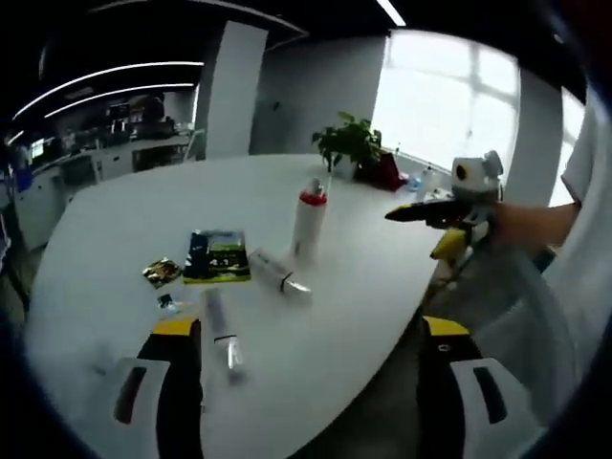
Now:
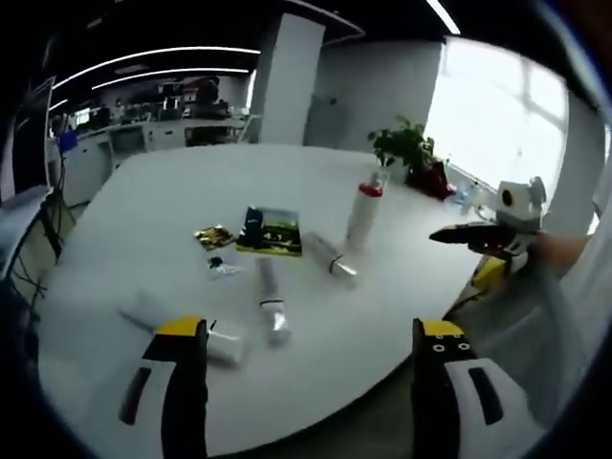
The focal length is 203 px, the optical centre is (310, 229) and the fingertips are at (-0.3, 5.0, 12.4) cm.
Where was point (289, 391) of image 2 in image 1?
[259, 426]
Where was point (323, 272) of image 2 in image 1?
[274, 293]
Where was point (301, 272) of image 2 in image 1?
[252, 296]
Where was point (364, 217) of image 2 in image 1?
[310, 228]
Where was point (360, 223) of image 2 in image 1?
[307, 235]
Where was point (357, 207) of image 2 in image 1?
[300, 218]
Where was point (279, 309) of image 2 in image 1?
[233, 344]
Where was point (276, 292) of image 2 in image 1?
[227, 326]
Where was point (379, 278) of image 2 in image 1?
[333, 290]
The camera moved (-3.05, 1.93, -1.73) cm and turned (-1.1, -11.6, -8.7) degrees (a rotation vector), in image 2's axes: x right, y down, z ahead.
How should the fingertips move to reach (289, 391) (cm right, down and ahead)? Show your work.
In image 1: (259, 426)
Lens distortion: too large to triangulate
Depth ≈ 16.3 cm
Right of the camera ≈ -2.2 cm
Down from the camera ≈ 17.1 cm
From the fingertips = (right, down, depth) - fingertips = (-2.2, 17.1, 16.3) - (-0.3, 5.0, 12.4) = (-1.9, 12.1, 3.9) cm
Between the fingers? no
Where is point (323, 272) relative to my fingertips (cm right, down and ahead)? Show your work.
In image 1: (274, 293)
Lens distortion: too large to triangulate
Depth ≈ 33.4 cm
Right of the camera = (x - centre x) · depth / focal length = (323 - 310) · 33.4 / 203 = 2.1 cm
Down from the camera = (y - centre y) · depth / focal length = (272 - 229) · 33.4 / 203 = 7.1 cm
From the fingertips = (right, down, depth) - fingertips = (2.1, 7.1, 33.4) - (-0.3, 5.0, 12.4) = (2.4, 2.1, 21.0) cm
Between the fingers? no
